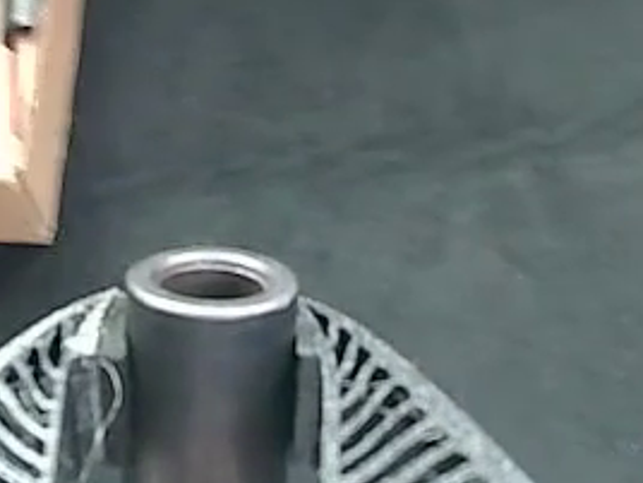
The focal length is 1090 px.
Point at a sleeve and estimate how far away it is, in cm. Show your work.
Location: (209, 440)
Endpoints: (123, 427), (291, 430)
Size in the image = sqrt((291 - 123)**2 + (430 - 427)**2) = 168 px
True size ~ 1.9 cm
Distance from the camera = focal length * true size / size in the image = 1090 * 1.9 / 168 = 12.3 cm
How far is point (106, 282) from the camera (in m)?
0.299
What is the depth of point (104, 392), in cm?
12.0
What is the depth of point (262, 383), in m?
0.120
